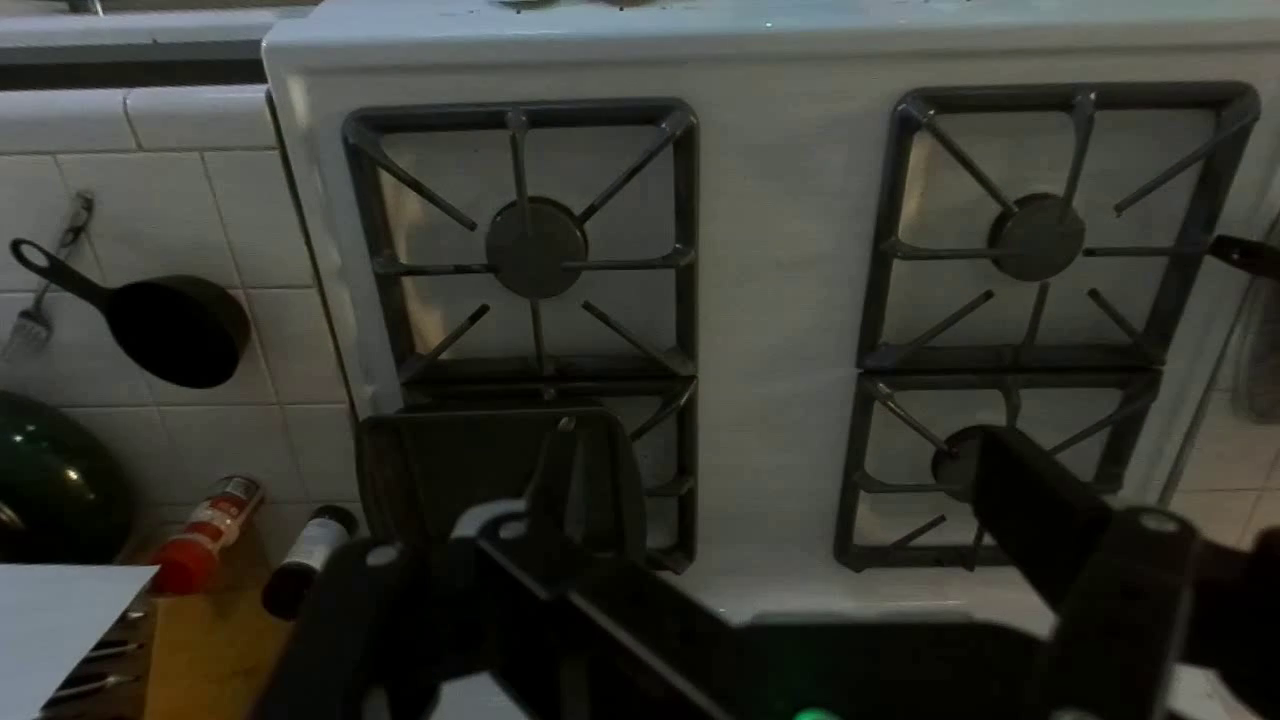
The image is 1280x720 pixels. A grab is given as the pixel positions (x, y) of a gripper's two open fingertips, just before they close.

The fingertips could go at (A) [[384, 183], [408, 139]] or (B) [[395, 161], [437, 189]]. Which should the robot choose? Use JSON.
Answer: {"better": "A", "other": "too_narrow"}

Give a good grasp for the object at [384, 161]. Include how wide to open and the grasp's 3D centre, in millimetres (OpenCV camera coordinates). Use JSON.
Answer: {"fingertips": [[413, 202], [437, 160]], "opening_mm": 40, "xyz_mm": [-168, -140, 560]}

